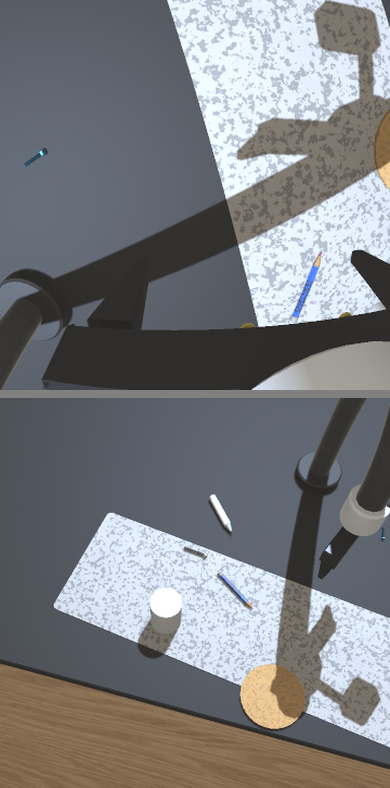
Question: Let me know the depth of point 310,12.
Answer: approx. 24.2cm

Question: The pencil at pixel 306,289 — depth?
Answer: approx. 31.0cm

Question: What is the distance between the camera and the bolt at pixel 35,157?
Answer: approx. 27.1cm

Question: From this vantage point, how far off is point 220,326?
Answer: approx. 33.0cm

